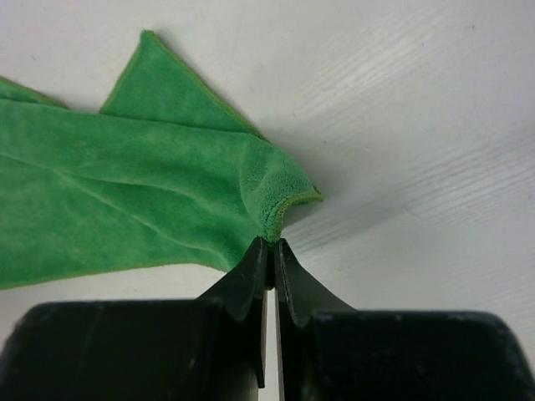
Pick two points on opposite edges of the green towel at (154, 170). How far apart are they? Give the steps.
Physical span: about 18.2 cm
Edges: (143, 32), (162, 264)
Span in pixels = sqrt((162 - 143)^2 + (264 - 32)^2) = 233 px
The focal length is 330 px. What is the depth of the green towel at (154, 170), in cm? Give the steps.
Depth = focal length * physical span / span in pixels = 330 * 18.2 / 233 = 25.8 cm
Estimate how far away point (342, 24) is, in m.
0.195
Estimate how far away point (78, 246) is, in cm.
30.6
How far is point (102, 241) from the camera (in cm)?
29.5
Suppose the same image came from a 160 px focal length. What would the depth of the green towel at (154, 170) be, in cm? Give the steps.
Depth = focal length * physical span / span in pixels = 160 * 18.2 / 233 = 12.5 cm
